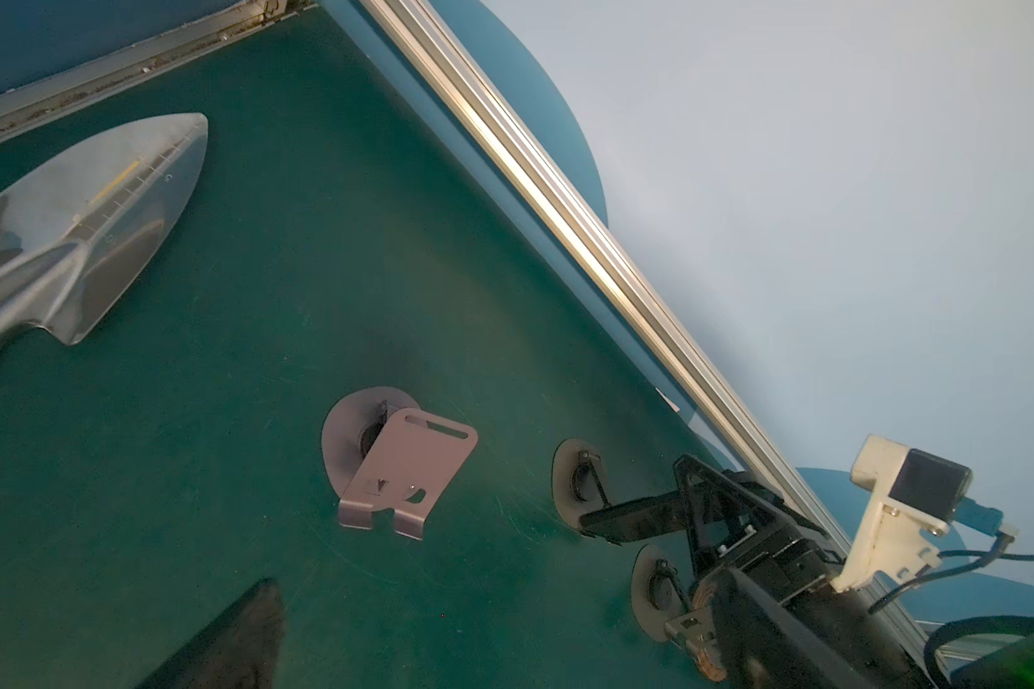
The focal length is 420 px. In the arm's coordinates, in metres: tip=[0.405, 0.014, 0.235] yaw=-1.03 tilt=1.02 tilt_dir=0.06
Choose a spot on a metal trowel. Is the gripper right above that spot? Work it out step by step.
Metal trowel: pixel (55, 246)
Spot straight below the gripper: (268, 563)
Offset right in the picture: about -0.131 m
Offset up in the picture: about 0.144 m
Picture right, in the arm's axes = (cos(yaw), sin(yaw)) = (cos(-1.03), sin(-1.03)) = (0.515, -0.857)
Picture up, in the arm's axes = (-sin(yaw), cos(yaw)) = (0.857, 0.515)
Move = offset right * picture right + offset up * picture up = -0.131 * (0.515, -0.857) + 0.144 * (0.857, 0.515) = (0.056, 0.186) m
Goal = tip + move = (0.405, 0.014) + (0.056, 0.186) = (0.461, 0.200) m
Distance to move = sqrt(0.056^2 + 0.186^2) = 0.194 m
Lined up (within 0.02 m)? 0.194 >= 0.02, so no
